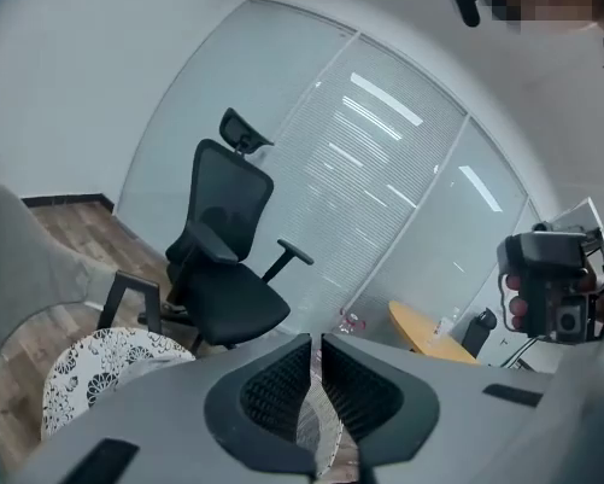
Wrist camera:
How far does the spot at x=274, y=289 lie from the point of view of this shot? about 1.38 m
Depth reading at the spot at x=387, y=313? about 1.35 m
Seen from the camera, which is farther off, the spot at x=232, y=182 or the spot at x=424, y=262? the spot at x=424, y=262
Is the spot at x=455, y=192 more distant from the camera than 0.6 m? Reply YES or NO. YES
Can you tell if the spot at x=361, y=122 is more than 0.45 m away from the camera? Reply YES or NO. YES
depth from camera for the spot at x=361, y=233 about 1.25 m
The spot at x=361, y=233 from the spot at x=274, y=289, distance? about 0.78 m
